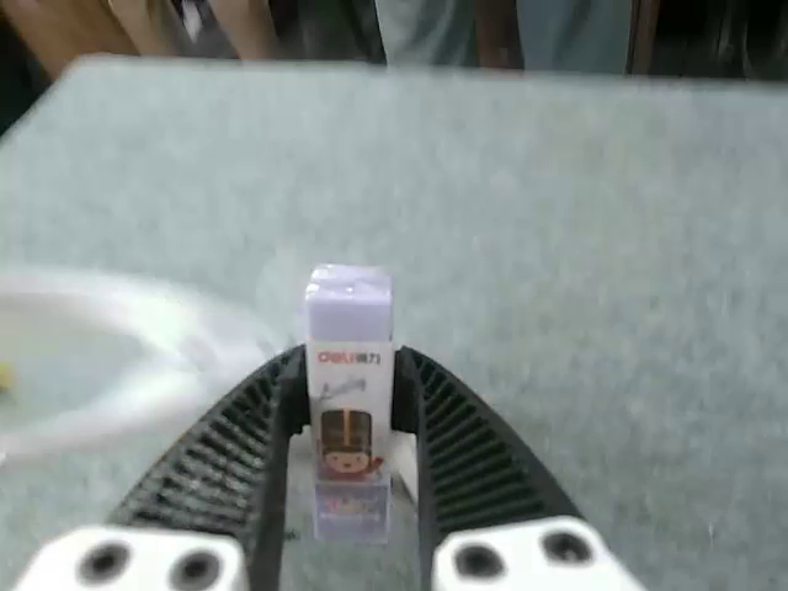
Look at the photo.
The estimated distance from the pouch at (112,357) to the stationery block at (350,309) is 34.3 cm.
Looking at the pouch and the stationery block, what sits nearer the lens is the stationery block.
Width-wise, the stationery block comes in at 1.9 cm.
